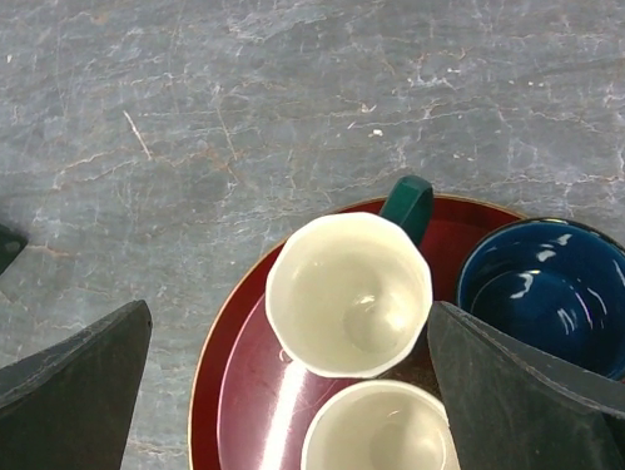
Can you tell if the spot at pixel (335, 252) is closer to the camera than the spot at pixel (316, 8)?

yep

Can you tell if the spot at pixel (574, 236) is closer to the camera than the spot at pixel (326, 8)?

yep

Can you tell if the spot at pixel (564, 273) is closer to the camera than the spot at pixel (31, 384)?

nope

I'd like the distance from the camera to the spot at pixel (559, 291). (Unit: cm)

30.6 centimetres

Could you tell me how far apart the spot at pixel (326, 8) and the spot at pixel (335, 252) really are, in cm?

28.5 centimetres

